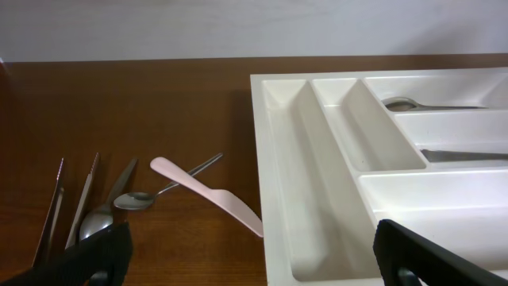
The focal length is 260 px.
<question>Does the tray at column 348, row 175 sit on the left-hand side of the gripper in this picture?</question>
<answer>no</answer>
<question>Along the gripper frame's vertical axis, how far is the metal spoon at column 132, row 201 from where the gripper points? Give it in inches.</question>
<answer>down by 4.2 in</answer>
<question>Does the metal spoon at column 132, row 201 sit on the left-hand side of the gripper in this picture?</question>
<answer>yes</answer>
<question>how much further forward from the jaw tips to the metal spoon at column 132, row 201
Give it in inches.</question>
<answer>6.0 in</answer>
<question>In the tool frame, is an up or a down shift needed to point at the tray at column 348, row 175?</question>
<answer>down</answer>
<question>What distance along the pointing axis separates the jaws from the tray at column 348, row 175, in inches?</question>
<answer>5.9 in</answer>
